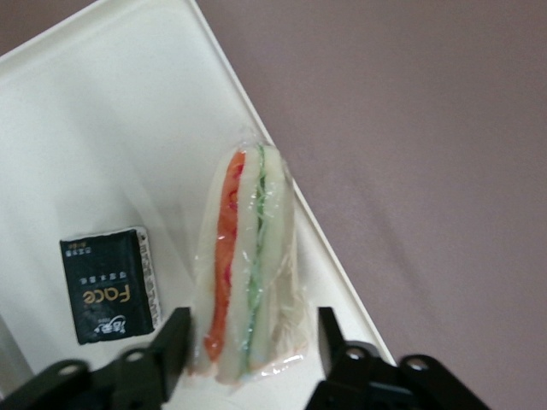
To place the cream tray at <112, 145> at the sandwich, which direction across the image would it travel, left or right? Right
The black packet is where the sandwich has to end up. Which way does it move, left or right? Left
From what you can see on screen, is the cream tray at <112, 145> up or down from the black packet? Up
